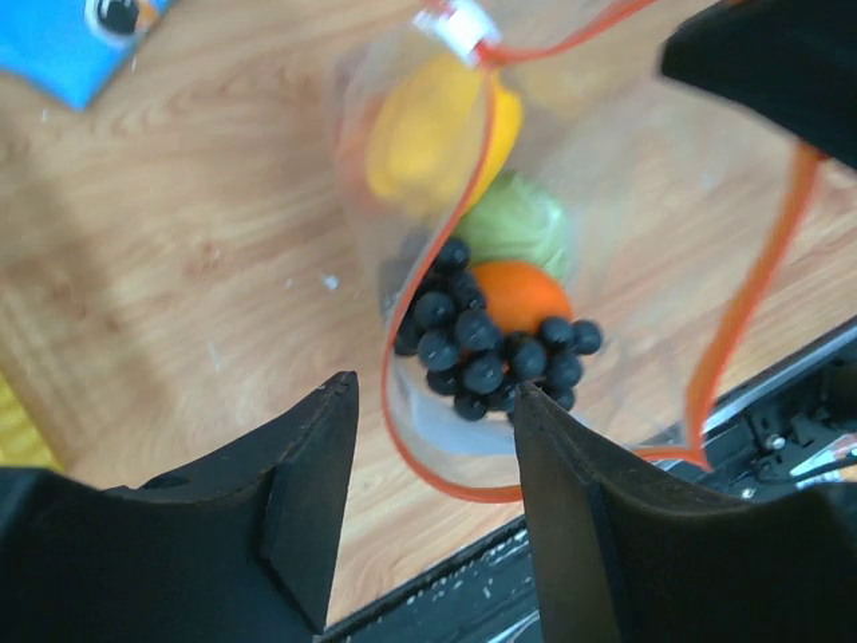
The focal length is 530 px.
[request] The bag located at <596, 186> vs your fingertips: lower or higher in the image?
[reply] The bag located at <596, 186> is higher in the image.
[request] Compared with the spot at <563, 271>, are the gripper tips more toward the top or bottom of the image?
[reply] The gripper tips are closer to the bottom edge than the spot at <563, 271>.
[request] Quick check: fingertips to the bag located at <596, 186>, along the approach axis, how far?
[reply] The bag located at <596, 186>: 28.1 cm.
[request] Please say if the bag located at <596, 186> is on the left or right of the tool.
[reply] From what I can see, right.
